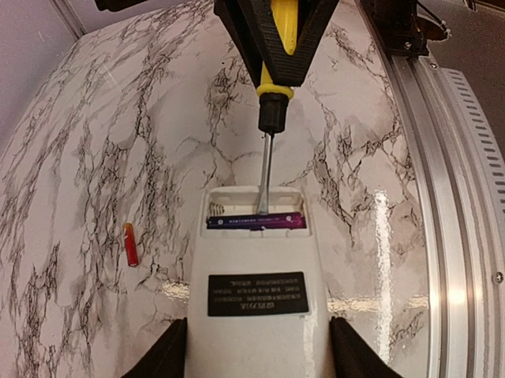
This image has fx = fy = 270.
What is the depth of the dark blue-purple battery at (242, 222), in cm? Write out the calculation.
Physical span ≈ 4.4 cm
Opposite edges: (206, 224), (304, 220)
Span in the image = √((304 - 206)² + (224 - 220)²) = 98 px
Distance from the camera = focal length × physical span / span in the image = 270 × 4.4 / 98 = 12.1 cm
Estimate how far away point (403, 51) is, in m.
0.292
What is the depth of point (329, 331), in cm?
8.6
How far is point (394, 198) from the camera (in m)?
0.217
